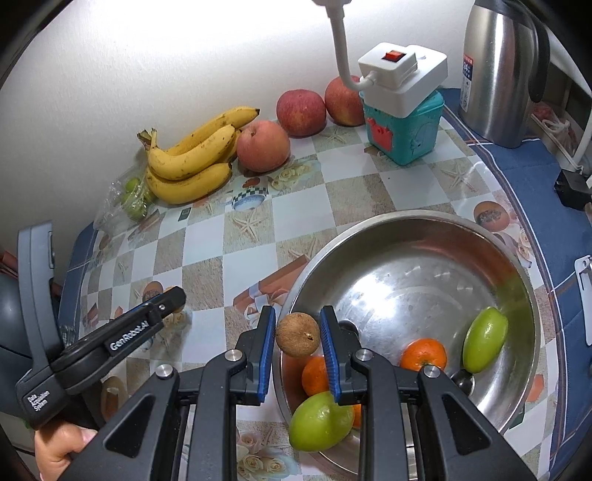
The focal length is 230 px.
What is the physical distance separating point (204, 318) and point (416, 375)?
227mm

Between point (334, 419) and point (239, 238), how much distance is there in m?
0.213

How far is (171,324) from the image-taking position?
0.249 meters

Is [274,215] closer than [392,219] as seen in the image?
No

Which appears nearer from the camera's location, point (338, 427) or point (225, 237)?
point (338, 427)

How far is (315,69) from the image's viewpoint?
0.280 metres

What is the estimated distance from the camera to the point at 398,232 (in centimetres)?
18.6

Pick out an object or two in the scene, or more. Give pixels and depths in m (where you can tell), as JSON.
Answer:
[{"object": "white power adapter", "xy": [403, 92], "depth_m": 0.137}, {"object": "smaller green fruit", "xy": [485, 340]}, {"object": "steel bowl", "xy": [370, 229], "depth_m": 0.186}, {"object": "small brown round fruit", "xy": [298, 334], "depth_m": 0.113}, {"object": "large green fruit", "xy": [320, 421], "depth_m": 0.112}, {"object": "steel kettle", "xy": [499, 70]}]

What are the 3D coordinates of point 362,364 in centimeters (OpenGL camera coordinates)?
(2.5, -4.0, -7.3)

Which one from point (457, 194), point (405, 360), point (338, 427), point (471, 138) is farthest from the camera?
point (471, 138)

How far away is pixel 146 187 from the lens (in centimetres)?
33.7

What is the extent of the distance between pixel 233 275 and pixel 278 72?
12.81 inches

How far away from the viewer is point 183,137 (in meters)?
0.358

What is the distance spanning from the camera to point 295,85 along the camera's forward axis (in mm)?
303

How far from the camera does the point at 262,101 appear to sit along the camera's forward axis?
1.057 ft

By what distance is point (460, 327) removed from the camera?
15.5 centimetres

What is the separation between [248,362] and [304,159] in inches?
10.78

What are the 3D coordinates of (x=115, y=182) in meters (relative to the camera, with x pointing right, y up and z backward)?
(-0.434, 0.174, -0.401)
